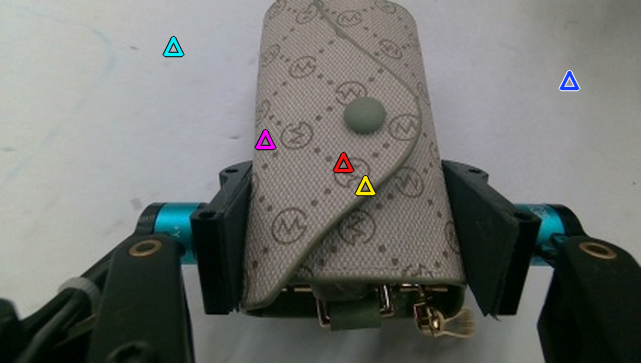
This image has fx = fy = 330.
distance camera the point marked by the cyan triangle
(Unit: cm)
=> Roughly 18.6 cm
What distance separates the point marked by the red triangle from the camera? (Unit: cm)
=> Roughly 7.1 cm
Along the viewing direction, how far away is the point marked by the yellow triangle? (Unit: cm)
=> Roughly 6.7 cm
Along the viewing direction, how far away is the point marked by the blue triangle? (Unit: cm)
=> Roughly 16.1 cm
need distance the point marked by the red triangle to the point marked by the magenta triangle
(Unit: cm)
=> Roughly 2.2 cm
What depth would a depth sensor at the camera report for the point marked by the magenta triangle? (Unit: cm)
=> Roughly 8.1 cm
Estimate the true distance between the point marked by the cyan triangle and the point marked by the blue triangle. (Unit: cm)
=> Roughly 21.1 cm
